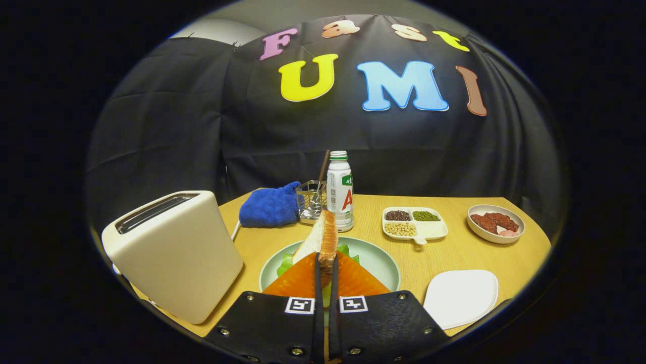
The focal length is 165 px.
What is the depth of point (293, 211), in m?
0.427
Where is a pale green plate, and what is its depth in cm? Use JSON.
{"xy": [376, 257], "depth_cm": 24.8}
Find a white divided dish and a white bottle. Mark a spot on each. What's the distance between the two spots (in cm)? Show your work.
White divided dish: pixel (415, 223), depth: about 35.5 cm
White bottle: pixel (339, 190), depth: about 35.7 cm
Gap across the image: about 20.9 cm
Depth gap = 35.7 - 35.5 = 0.2 cm
Distance = sqrt(gap across the image^2 + depth gap^2) = sqrt(20.9^2 + 0.2^2) = 20.9 cm
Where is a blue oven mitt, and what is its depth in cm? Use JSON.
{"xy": [270, 206], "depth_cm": 42.1}
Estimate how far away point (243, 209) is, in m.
0.401
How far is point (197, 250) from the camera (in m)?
0.138
